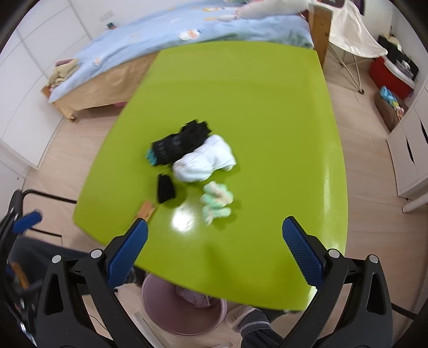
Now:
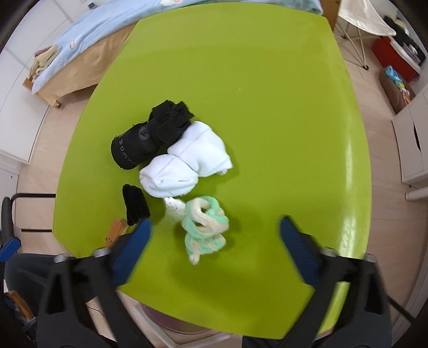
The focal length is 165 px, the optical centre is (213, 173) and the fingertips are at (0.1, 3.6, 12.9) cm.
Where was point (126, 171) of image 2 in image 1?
[159, 167]
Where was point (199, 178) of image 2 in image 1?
[214, 170]
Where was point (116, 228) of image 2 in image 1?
[146, 208]
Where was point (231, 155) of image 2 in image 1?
[235, 157]
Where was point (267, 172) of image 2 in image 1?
[260, 170]
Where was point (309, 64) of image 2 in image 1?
[297, 95]
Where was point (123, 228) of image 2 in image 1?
[152, 208]
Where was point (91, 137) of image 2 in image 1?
[125, 144]
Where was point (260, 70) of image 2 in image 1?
[258, 100]
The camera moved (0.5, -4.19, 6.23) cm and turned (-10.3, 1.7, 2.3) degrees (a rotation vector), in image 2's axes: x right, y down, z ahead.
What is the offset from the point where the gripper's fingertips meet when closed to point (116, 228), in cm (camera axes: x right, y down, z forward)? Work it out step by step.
Match in image 1: (146, 208)
Lens distortion: too large to triangulate
Estimated depth ≈ 13.6 cm
Right of the camera ≈ -9.6 cm
Down from the camera ≈ 5.4 cm
Offset = (right, down, depth) − fingertips = (-9.6, 5.4, 13.6) − (0.1, 3.6, 12.9) = (-9.7, 1.8, 0.7) cm
Would the fingertips close on that exact spot? no
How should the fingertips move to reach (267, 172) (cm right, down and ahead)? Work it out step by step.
Match in image 1: (260, 170)
Lens distortion: small
With the camera's turn undone = (260, 170) rotated by (10.3, -1.7, -2.3) degrees = (255, 138)
Disparity in y = 138 − 172 = -34 px
Pixels from centre = 138 − 173 = -35 px
Depth = (focal length × move down − pixels from centre × move ahead) / disparity = (165 × (-4.19) − (-35) × 6.23) / (-34) = (-691.35 − (-218.05)) / (-34) = -473.3 / (-34) = 13.9 cm
Right of the camera = (x − centre x) × depth / focal length = (267 − 213) × 13.9 / 165 = 4.5 cm
Down from the camera = (y − centre y) × depth / focal length = (172 − 173) × 13.9 / 165 = -0.1 cm
Offset = (right, down, depth) − fingertips = (4.5, -0.1, 13.9) − (0.1, 3.6, 12.9) = (4.4, -3.7, 1.0) cm
Would the fingertips close on that exact spot? no
